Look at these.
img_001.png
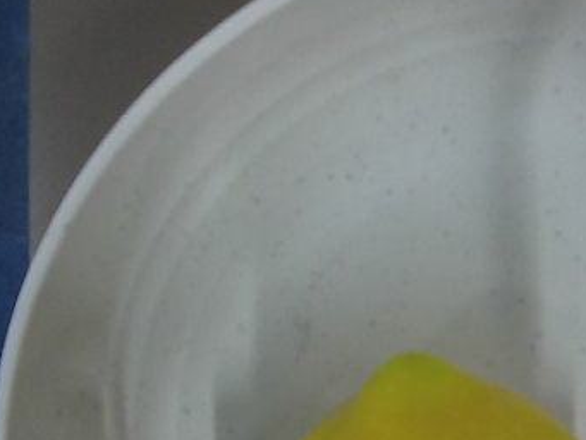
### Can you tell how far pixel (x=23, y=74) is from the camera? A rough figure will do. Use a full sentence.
The estimated depth of pixel (x=23, y=74) from the camera is 0.16 meters.

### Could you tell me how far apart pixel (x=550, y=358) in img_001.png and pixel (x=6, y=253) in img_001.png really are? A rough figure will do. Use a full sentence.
The actual distance between pixel (x=550, y=358) in img_001.png and pixel (x=6, y=253) in img_001.png is close to 0.11 meters.

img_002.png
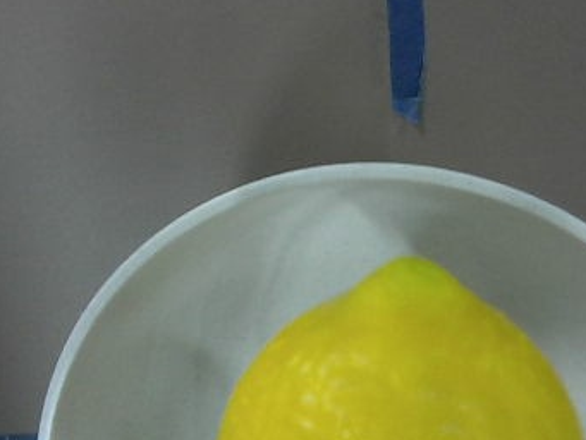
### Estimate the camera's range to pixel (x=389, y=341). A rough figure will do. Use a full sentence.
Measured from the camera, pixel (x=389, y=341) is 0.13 meters away.

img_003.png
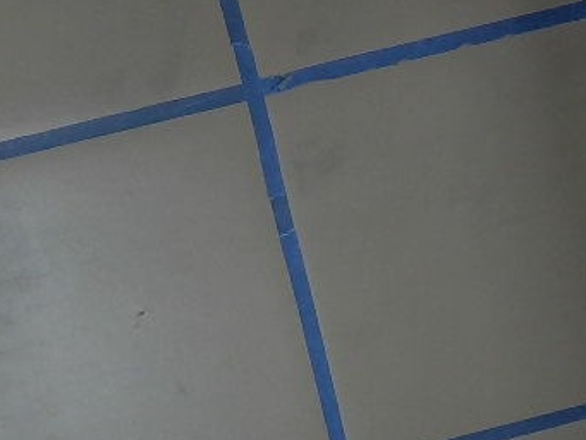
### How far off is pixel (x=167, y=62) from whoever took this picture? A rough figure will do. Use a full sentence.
The distance from the camera to pixel (x=167, y=62) is 0.44 meters.

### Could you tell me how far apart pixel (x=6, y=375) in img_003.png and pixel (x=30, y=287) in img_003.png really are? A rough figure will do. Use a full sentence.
Measured in 3D, the distance from pixel (x=6, y=375) in img_003.png to pixel (x=30, y=287) in img_003.png is 0.05 meters.

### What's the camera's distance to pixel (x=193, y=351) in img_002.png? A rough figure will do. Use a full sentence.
Pixel (x=193, y=351) in img_002.png has a depth from the camera of 0.22 meters.

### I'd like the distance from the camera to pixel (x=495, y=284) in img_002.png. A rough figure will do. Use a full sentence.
From the lens, pixel (x=495, y=284) in img_002.png is about 0.21 meters away.

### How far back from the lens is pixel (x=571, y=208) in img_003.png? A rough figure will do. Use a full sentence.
The distance from the camera to pixel (x=571, y=208) in img_003.png comes out to 0.47 meters.

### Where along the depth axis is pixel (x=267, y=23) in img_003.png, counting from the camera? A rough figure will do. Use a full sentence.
The camera is separated from pixel (x=267, y=23) in img_003.png by 0.44 meters.

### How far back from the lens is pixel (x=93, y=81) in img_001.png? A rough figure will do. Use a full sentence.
The distance from the camera to pixel (x=93, y=81) in img_001.png comes out to 0.16 meters.

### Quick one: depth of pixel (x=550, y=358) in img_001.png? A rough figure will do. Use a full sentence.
The camera sees pixel (x=550, y=358) in img_001.png at a depth of 0.16 meters.

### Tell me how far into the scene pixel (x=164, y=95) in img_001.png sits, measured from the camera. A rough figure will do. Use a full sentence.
In camera coordinates, pixel (x=164, y=95) in img_001.png has a depth of 0.13 meters.

